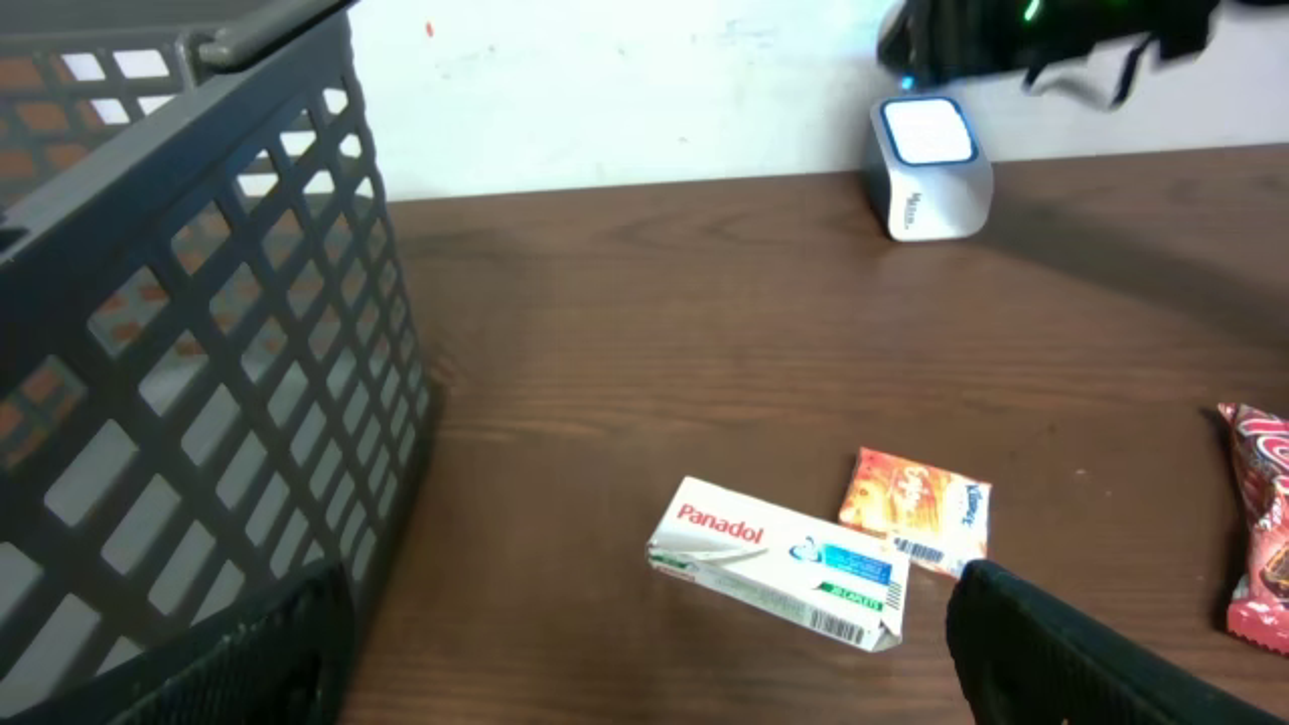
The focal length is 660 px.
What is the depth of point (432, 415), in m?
0.42
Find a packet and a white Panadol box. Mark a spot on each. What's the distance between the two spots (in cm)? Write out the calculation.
Packet: at (915, 504), depth ≈ 34.9 cm
White Panadol box: at (794, 564), depth ≈ 33.2 cm
Offset in the image plane ≈ 7.4 cm
Depth offset = 34.9 − 33.2 = 1.7 cm
Straight-line distance = √(offset in the image plane² + depth offset²) = √(7.4² + 1.7²) = 7.6 cm
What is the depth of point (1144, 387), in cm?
43.6
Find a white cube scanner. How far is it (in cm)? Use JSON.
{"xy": [929, 174], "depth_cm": 53.4}
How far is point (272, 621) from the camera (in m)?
0.07
